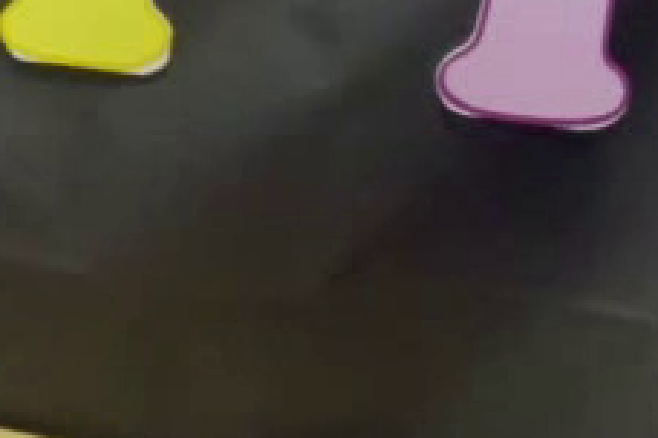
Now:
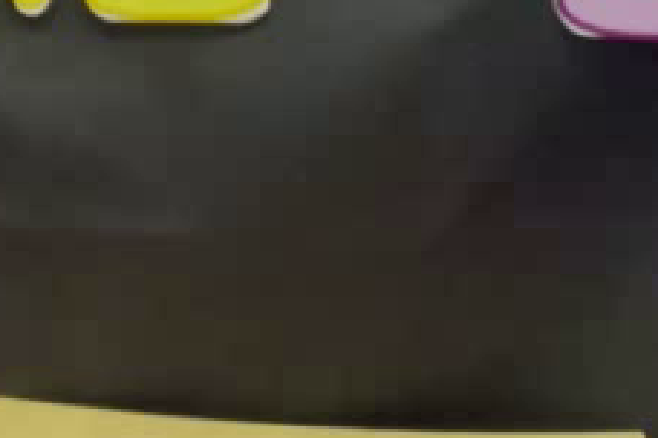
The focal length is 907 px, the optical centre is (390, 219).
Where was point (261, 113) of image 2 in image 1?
[156, 161]
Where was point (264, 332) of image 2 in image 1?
[141, 370]
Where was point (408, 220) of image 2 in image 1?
[285, 275]
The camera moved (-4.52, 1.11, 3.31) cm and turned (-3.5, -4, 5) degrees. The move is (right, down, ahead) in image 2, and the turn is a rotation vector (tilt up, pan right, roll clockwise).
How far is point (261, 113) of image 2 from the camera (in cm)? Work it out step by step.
In image 1: (156, 161)
Lens distortion: too large to triangulate
Depth ≈ 66.1 cm
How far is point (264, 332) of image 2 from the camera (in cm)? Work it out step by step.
In image 1: (141, 370)
Lens distortion: too large to triangulate
Depth ≈ 73.6 cm
